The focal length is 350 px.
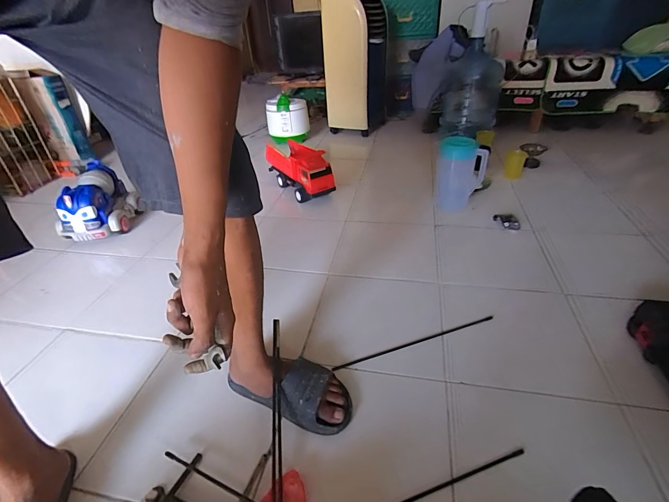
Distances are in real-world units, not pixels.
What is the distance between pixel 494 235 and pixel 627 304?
44.7 centimetres

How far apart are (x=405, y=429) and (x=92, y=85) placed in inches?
26.82

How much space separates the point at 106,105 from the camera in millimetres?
409

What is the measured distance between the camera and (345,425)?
24.53 inches

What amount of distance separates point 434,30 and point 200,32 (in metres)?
1.986

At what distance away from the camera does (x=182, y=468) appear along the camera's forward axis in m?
0.579

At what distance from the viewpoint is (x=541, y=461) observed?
557 millimetres

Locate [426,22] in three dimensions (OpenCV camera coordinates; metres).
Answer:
(0.505, -1.255, 1.934)

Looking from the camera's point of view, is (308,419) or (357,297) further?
(357,297)

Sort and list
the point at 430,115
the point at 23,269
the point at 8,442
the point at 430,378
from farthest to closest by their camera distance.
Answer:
the point at 430,115
the point at 23,269
the point at 430,378
the point at 8,442

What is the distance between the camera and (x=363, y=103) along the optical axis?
6.097 feet

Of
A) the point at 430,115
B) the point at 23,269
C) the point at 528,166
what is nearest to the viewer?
the point at 23,269

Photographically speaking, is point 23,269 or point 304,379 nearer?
point 304,379

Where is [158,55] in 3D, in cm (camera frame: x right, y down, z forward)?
(-18.3, -20.3, 36.5)

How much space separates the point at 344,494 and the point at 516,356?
0.463m

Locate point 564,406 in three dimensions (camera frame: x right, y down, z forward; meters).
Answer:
(0.424, 0.285, 0.648)

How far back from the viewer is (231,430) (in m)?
0.630

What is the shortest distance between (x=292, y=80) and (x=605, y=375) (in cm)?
236.2

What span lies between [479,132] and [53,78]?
1978 mm

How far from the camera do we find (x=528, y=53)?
63.52 inches

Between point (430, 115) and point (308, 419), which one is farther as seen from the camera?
point (430, 115)

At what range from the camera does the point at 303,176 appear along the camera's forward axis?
126.7 cm

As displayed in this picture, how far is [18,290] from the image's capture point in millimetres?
1095
